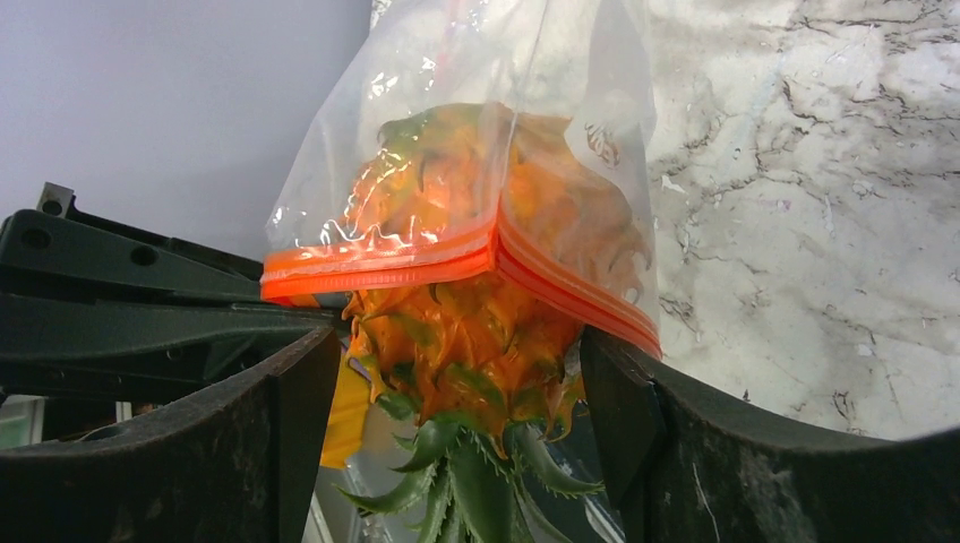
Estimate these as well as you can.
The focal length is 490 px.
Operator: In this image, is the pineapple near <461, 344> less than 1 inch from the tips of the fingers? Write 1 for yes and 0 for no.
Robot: 1
